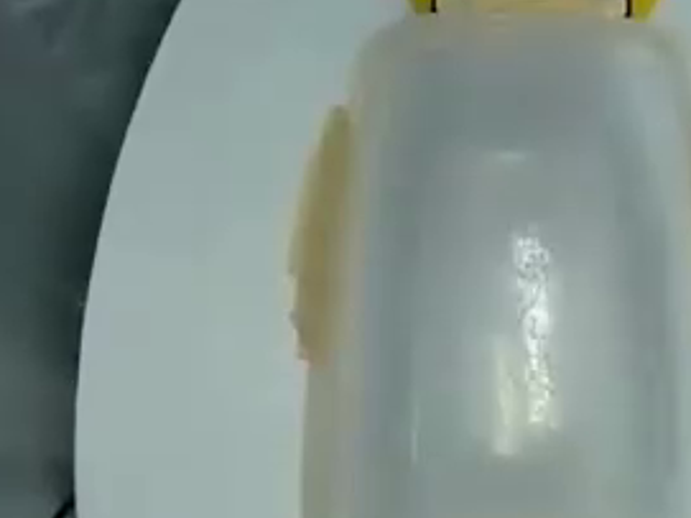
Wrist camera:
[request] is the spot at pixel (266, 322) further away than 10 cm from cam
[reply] Yep
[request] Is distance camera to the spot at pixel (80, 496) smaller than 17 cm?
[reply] Nope
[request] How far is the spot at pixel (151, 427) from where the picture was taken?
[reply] 22.2 cm
